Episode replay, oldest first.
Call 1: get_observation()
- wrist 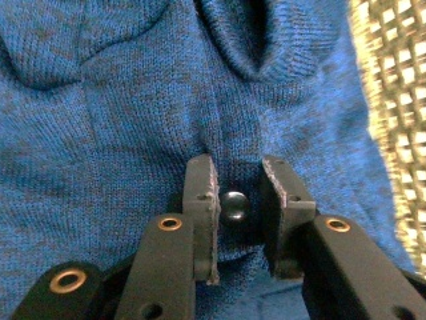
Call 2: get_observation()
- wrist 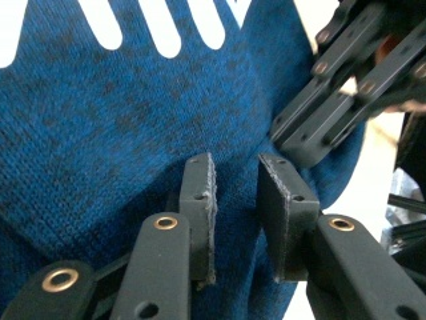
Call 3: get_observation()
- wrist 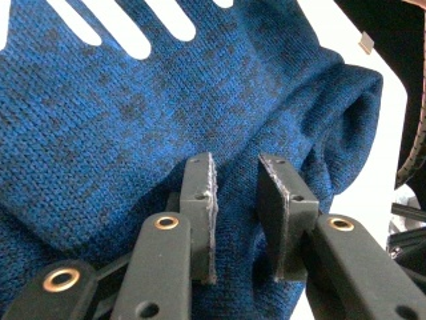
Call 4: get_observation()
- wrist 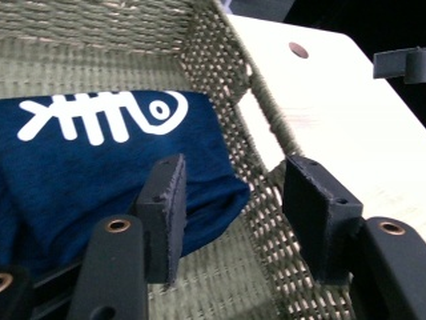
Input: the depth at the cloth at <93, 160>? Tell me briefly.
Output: Close to 0.225 m.
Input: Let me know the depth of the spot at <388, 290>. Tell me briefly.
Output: Looks like 0.054 m.
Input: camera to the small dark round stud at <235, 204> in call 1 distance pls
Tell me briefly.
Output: That's 0.101 m.
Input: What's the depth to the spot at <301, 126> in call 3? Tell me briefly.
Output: About 0.170 m from the camera.
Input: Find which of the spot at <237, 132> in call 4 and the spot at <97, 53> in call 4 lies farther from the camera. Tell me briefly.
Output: The spot at <97, 53> in call 4 is the farther one.
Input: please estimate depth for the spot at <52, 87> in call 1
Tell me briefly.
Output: Maybe 0.105 m.
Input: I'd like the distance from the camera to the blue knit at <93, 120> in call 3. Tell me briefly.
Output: I'd say 0.086 m.
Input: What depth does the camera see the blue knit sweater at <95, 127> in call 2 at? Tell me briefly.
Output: It's roughly 0.087 m from the lens.
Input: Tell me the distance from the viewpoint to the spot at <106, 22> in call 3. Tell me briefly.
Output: Approximately 0.100 m.
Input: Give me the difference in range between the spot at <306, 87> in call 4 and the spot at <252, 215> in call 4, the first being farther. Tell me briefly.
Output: by 0.231 m
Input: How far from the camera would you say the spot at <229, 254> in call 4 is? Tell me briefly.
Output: Looks like 0.282 m.
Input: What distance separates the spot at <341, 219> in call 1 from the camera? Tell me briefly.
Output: Roughly 0.075 m from the viewpoint.
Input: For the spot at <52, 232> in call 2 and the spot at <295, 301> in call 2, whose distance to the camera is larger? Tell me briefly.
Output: I'd go with the spot at <295, 301> in call 2.
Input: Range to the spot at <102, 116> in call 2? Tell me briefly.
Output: It's 0.089 m away.
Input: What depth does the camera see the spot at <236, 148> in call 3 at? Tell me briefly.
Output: Depth: 0.136 m.
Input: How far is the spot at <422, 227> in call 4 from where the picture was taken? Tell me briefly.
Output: Maybe 0.444 m.
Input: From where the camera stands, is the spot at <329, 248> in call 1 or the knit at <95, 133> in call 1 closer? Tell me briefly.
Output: The spot at <329, 248> in call 1 is nearer the lens.
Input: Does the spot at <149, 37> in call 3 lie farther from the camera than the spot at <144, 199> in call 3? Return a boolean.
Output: True
